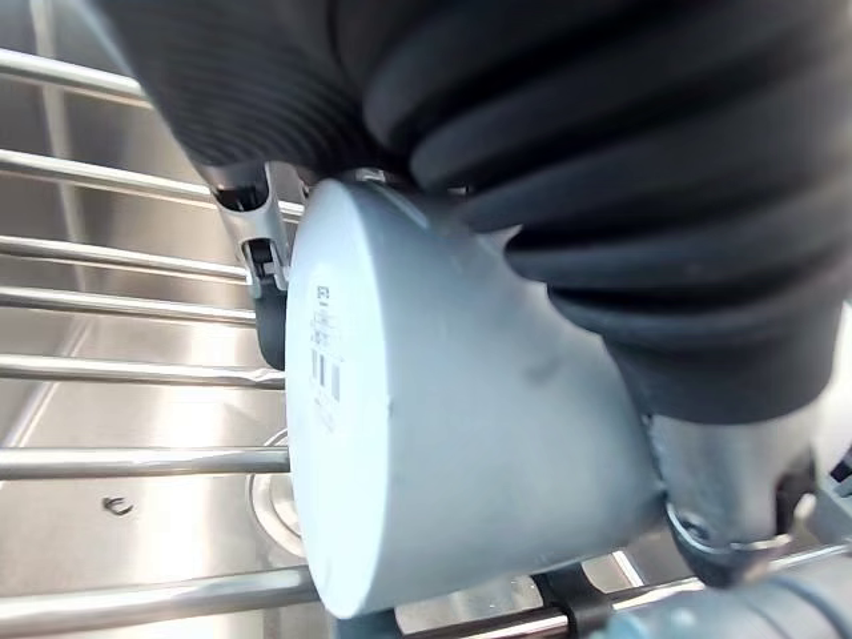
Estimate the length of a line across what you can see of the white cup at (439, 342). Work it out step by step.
Physical size ≈ 7.2 cm
Edges: (404, 199), (496, 576)
Size in the image = √((496 − 404)² + (576 − 199)²) = 388 px
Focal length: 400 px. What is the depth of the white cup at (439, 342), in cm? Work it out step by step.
Depth = focal length × physical size / size in the image = 400 × 7.2 / 388 = 7.4 cm
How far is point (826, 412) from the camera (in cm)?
7.8
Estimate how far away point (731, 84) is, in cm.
4.2
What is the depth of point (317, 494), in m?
0.091
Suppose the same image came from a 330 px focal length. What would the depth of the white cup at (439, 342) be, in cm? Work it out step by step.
Depth = focal length × physical size / size in the image = 330 × 7.2 / 388 = 6.1 cm
